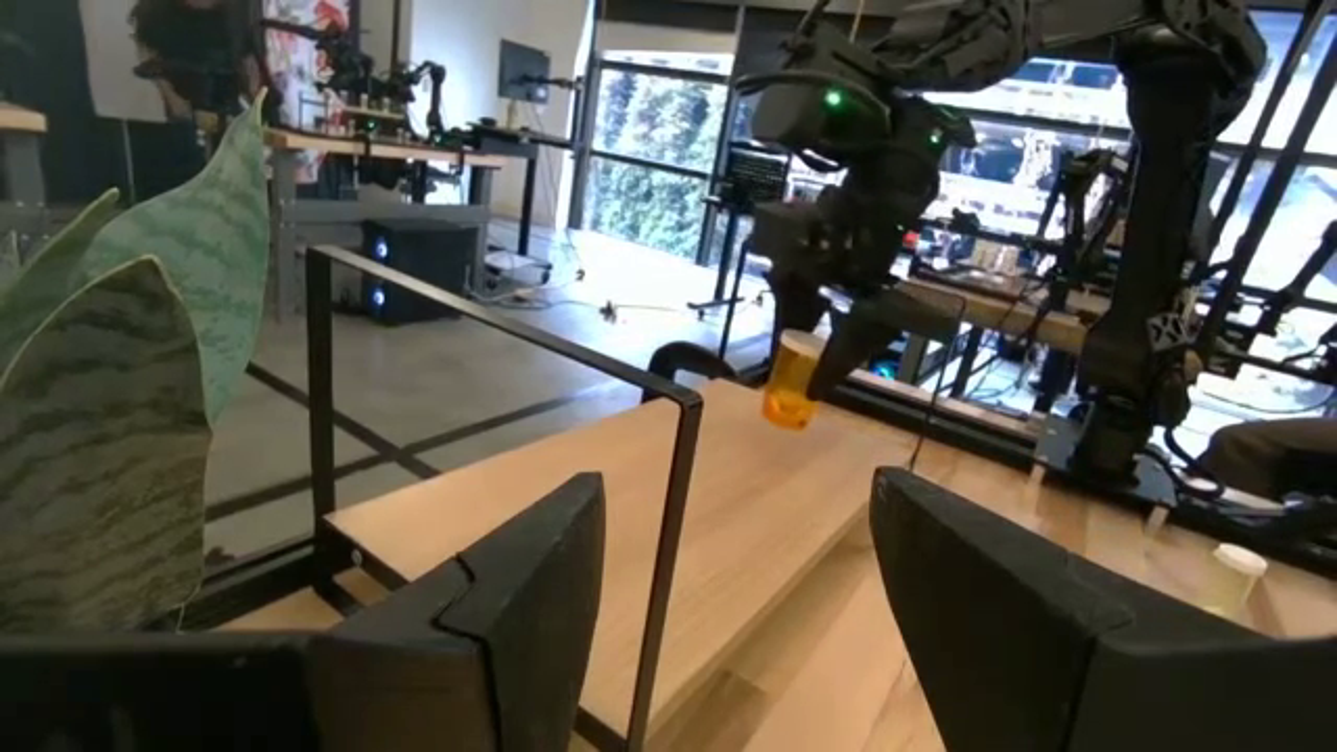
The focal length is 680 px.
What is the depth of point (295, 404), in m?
2.474
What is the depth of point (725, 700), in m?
0.332
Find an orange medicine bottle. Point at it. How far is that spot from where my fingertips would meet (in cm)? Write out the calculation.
Where the fingertips would meet: at (737, 500), depth ≈ 11.0 cm
Orange medicine bottle: at (794, 381), depth ≈ 50.3 cm
Ahead = object depth − fingertip depth = 50.3 − 11.0 = 39.3 cm
Right of the fingertips ≈ 7.9 cm
Down from the fingertips ≈ -2.0 cm
Distance = √(ahead² + right² + down²) = √(39.3² + 7.9² + (-2.0)²) = 40.1 cm
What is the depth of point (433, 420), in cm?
248.3
